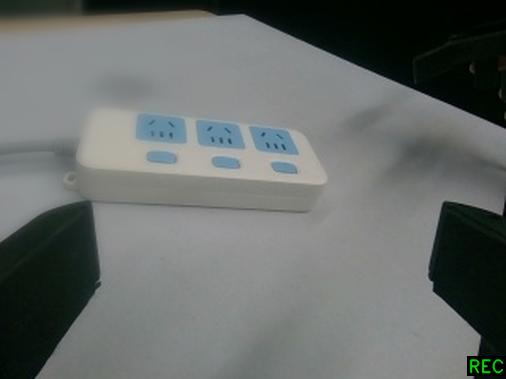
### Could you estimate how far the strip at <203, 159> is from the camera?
From the viewpoint of this photo, the strip at <203, 159> is 8.8 in away.

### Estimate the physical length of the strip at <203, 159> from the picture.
The physical length of the strip at <203, 159> comes to roughly 6.4 in.

